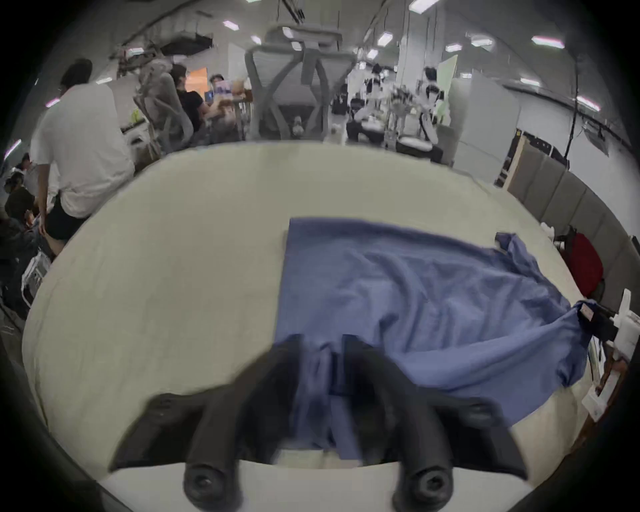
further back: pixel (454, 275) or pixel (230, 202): Pixel (230, 202).
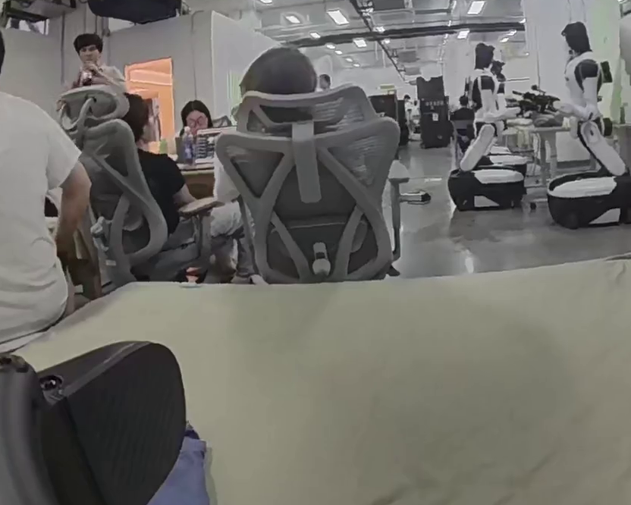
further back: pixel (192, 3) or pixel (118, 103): Pixel (192, 3).
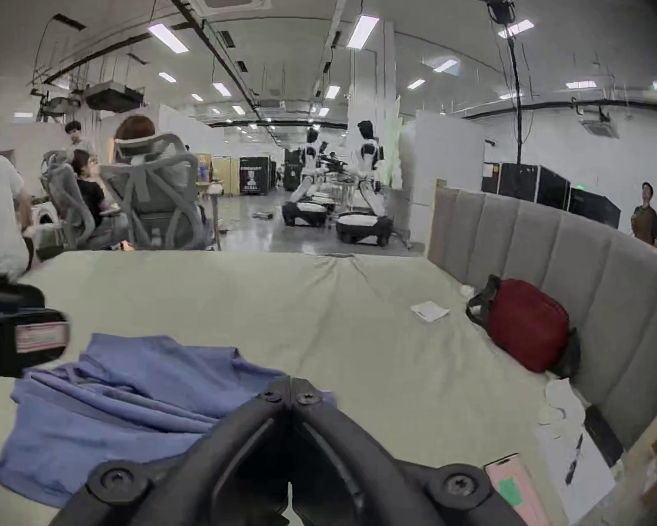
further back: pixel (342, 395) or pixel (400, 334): Pixel (400, 334).
